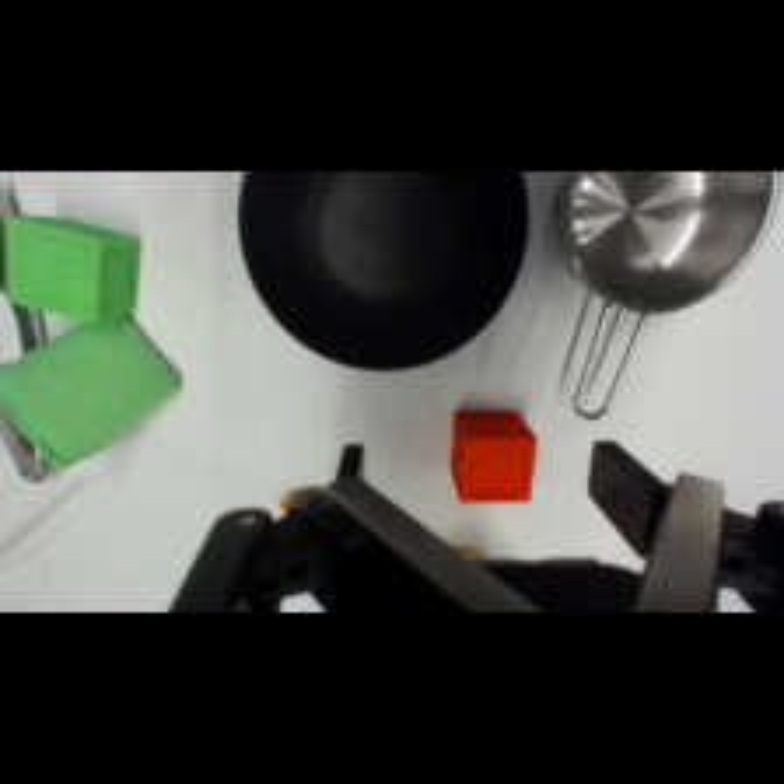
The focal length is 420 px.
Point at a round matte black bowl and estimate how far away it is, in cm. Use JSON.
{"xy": [383, 264], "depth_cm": 31.9}
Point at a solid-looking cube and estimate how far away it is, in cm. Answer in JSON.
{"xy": [495, 453], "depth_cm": 31.9}
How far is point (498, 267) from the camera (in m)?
0.281
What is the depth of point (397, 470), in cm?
37.9
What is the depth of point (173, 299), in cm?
32.9
